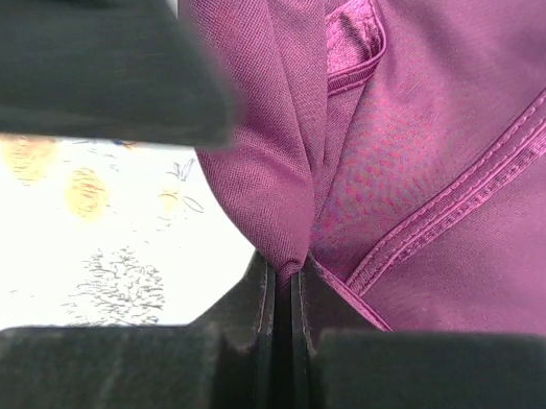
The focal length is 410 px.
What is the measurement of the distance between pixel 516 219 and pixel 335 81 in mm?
77

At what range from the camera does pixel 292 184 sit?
127mm

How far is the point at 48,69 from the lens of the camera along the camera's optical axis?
2.56 inches

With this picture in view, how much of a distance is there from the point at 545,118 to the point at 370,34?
65 millimetres

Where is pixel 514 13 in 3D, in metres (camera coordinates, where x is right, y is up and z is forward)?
(0.081, 0.064, 0.132)

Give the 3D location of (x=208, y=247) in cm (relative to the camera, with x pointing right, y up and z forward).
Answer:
(-2.6, -1.8, 16.8)

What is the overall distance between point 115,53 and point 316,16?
0.276 ft

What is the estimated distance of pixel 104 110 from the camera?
72mm

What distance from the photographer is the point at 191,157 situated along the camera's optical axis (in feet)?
0.558

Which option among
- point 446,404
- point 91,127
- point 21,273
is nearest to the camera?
point 446,404

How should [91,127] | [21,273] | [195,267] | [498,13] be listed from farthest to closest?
1. [21,273]
2. [195,267]
3. [498,13]
4. [91,127]

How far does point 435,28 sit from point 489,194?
2.38 inches

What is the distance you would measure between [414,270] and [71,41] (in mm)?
122

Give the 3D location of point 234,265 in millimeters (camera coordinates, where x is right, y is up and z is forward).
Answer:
(-15, -24, 164)

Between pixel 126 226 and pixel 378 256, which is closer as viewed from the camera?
pixel 378 256

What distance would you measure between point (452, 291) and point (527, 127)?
0.199 ft

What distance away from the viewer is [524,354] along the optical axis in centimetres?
3.2

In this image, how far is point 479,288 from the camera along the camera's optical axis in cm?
13.6

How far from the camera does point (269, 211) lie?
121 mm

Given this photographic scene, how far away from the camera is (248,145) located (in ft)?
0.395

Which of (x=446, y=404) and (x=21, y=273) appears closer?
(x=446, y=404)

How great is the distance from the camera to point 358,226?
145 millimetres
